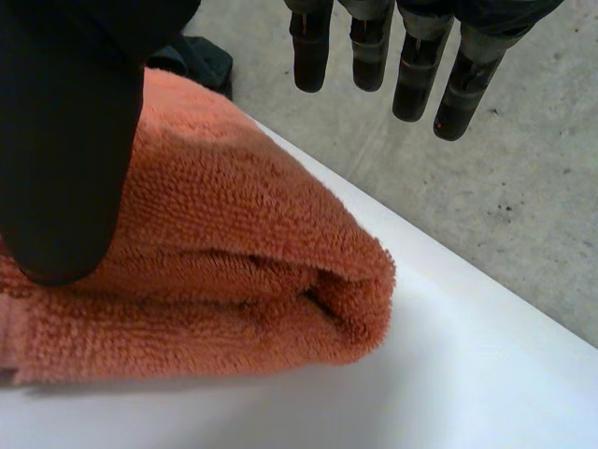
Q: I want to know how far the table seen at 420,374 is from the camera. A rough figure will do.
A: Looks like 0.17m.
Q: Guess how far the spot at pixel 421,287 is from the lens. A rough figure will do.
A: The camera is 0.28m from the spot at pixel 421,287.
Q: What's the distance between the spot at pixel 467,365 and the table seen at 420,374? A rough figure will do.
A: Roughly 0.05m.
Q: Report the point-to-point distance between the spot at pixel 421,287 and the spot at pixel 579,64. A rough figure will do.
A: They're about 0.32m apart.
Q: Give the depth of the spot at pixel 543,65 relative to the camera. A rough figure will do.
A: About 0.40m.
